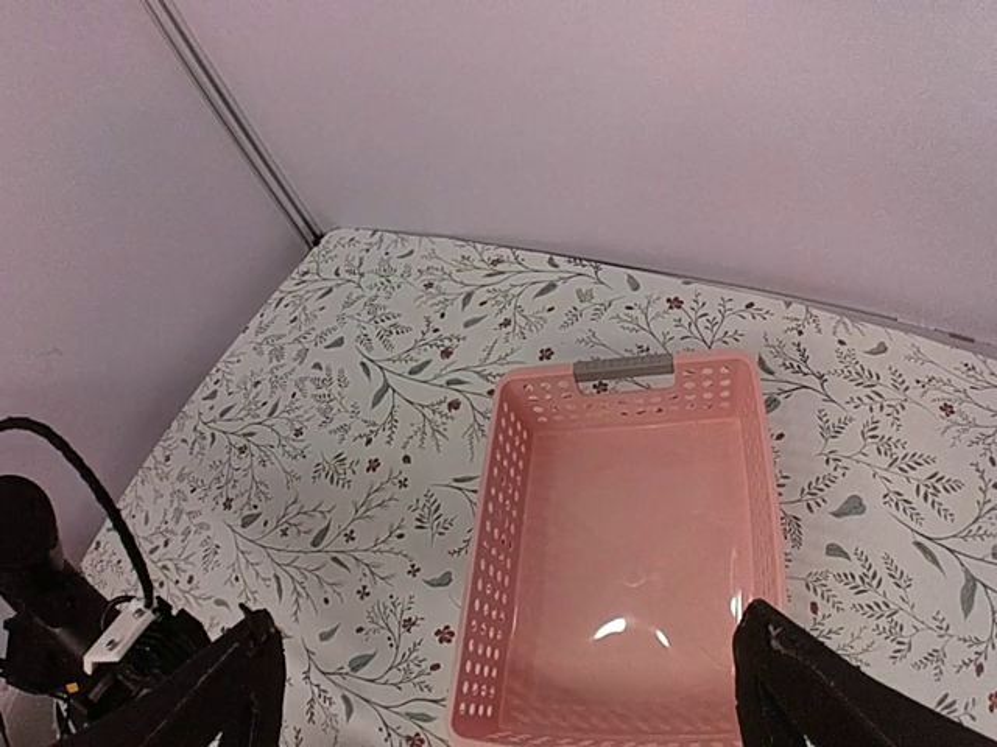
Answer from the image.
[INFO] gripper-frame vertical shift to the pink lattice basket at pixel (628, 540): Down 0.207 meters
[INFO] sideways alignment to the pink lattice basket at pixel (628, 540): Right 0.102 meters
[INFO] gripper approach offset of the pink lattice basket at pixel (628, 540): 0.244 meters
